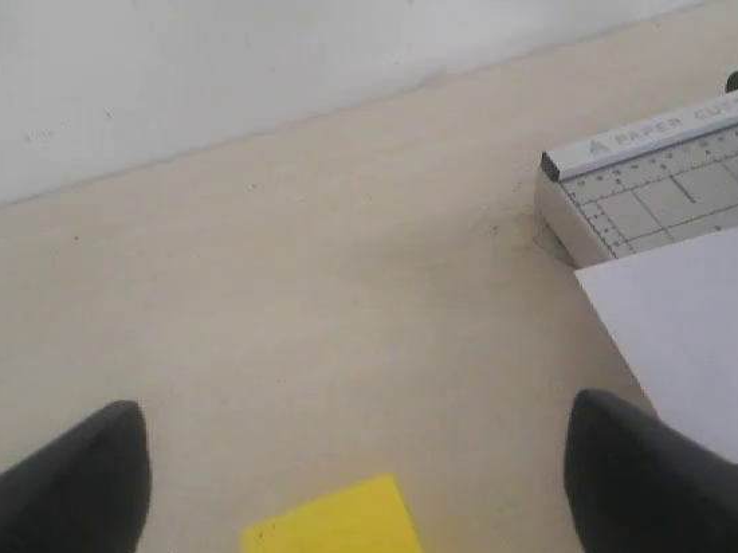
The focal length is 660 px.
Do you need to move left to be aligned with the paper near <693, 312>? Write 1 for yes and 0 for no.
0
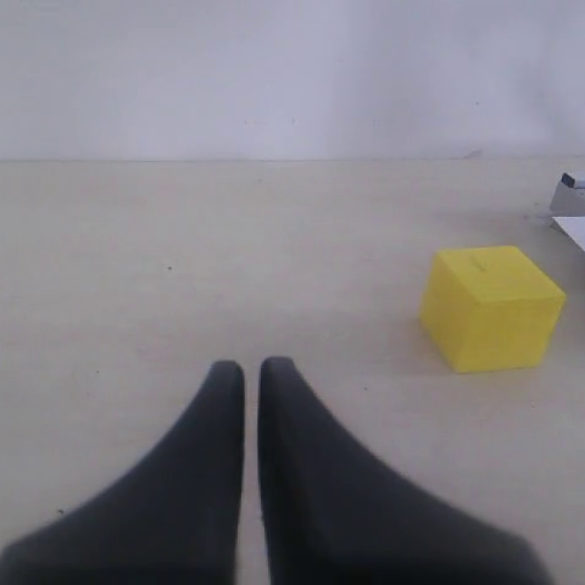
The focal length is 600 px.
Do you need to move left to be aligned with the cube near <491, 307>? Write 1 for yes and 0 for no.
0
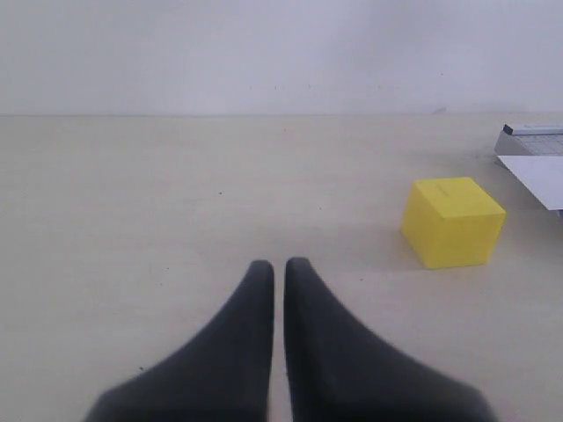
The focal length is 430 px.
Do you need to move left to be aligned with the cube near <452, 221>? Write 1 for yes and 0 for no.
0
